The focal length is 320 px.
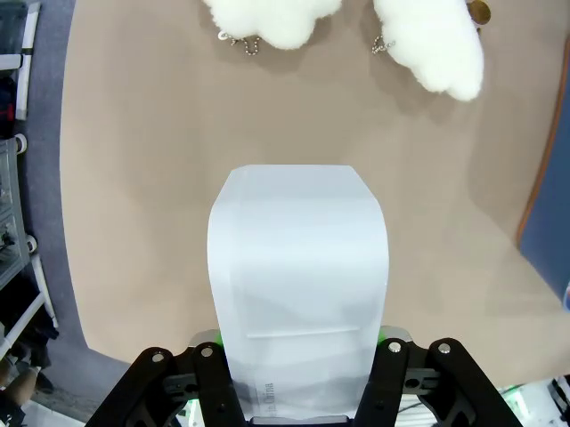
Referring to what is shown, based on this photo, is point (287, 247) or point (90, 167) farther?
point (90, 167)

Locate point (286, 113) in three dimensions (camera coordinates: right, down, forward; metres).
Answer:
(-0.003, -0.076, 0.199)

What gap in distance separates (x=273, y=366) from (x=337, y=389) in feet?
0.084

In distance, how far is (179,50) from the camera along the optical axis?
17.6 cm

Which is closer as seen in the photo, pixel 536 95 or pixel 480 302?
pixel 536 95

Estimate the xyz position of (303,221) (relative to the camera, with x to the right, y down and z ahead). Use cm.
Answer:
(0.3, -0.2, 8.4)

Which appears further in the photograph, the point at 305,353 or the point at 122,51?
the point at 122,51

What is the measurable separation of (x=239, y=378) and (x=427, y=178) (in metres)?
0.199

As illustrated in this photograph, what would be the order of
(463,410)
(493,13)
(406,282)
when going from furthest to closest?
(406,282), (493,13), (463,410)

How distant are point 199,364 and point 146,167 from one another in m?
0.158

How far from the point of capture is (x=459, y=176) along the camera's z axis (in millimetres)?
228

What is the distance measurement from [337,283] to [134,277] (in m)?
0.224

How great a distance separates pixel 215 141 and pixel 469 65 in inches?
6.61

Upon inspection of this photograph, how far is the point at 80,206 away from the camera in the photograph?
0.220 m

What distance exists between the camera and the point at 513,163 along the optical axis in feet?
0.734

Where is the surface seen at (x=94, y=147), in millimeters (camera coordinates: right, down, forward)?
(-144, -61, 200)

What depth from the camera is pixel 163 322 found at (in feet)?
0.899

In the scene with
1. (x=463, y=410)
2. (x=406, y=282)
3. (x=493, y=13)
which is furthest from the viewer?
(x=406, y=282)

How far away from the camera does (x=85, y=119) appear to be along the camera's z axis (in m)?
0.191

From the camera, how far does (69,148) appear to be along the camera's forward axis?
0.198 m

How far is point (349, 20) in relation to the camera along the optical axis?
0.173m

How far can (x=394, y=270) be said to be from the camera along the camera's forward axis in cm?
26.5

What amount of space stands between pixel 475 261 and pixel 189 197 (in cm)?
25.5
